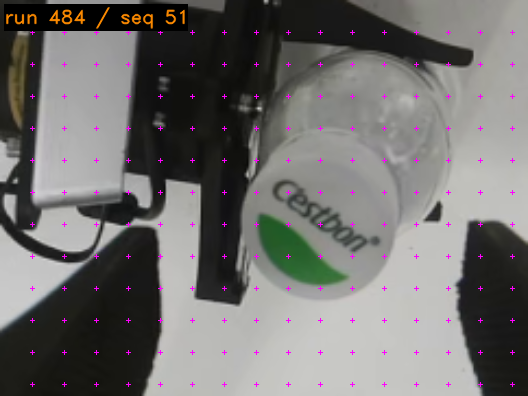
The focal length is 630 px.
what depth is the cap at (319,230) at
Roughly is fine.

125 mm.

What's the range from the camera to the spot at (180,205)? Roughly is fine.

333 mm.

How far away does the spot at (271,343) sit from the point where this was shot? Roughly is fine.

344 mm.

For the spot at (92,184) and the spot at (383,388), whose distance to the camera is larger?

The spot at (383,388).

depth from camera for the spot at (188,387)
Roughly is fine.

367 mm.

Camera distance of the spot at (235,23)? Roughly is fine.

213 mm.

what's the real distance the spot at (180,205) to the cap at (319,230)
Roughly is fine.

214 mm.

